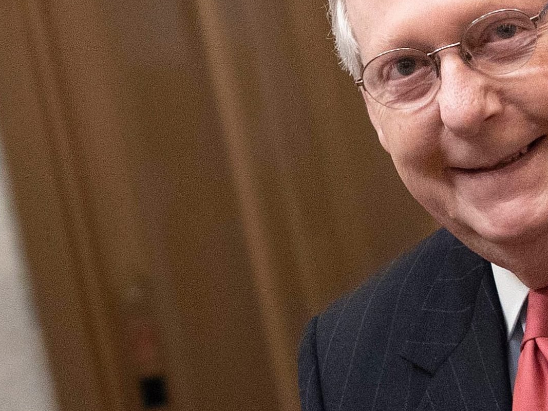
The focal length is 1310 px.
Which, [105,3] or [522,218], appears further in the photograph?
[105,3]

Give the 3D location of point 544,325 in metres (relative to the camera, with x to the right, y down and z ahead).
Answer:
(0.27, 0.12, 1.31)

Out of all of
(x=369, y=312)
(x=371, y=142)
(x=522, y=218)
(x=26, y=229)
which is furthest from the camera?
(x=371, y=142)

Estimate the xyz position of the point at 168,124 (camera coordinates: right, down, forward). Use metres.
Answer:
(-0.23, -0.18, 2.86)

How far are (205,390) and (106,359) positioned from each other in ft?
0.89

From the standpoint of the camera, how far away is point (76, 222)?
267 cm

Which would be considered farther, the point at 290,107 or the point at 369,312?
the point at 290,107

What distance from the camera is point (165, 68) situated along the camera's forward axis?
287cm

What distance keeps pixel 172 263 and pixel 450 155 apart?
1602mm

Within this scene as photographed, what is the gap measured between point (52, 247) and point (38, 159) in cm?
18

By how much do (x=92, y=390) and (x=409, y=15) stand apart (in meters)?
1.53

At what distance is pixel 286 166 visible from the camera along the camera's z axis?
2978 mm

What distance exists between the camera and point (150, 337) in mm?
2749

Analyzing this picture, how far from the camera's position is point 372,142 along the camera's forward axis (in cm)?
306

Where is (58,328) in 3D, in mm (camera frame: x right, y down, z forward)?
(-428, 244, 2582)

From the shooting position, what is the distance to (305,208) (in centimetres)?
299

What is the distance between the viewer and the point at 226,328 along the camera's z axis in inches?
113

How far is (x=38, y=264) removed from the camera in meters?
2.59

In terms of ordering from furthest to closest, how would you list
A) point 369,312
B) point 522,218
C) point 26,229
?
point 26,229 > point 369,312 > point 522,218

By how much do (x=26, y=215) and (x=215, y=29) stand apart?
64cm

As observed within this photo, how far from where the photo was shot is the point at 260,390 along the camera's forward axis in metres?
2.88

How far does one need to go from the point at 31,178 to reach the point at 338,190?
0.75 m

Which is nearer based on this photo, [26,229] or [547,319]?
[547,319]
